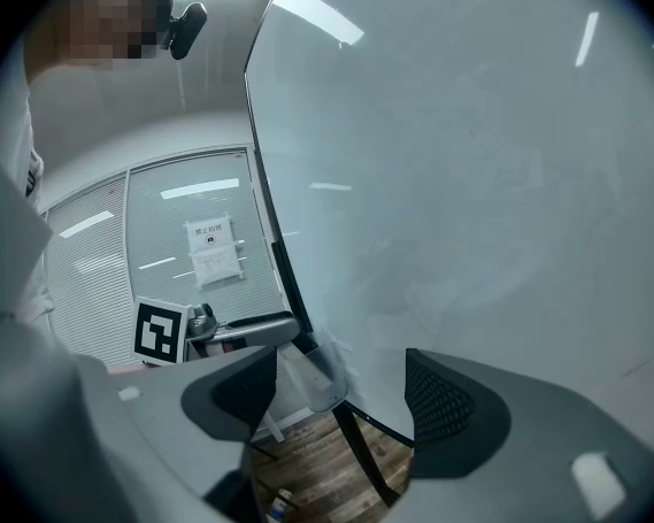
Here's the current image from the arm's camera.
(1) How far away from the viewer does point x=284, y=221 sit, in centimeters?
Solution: 27.5 cm
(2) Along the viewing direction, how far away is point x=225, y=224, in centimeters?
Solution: 118.8 cm
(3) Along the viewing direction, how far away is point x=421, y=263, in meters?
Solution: 0.103 m
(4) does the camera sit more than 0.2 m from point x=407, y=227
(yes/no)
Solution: No
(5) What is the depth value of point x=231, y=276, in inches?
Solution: 45.0 in
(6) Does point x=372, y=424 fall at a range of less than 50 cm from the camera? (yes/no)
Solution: Yes
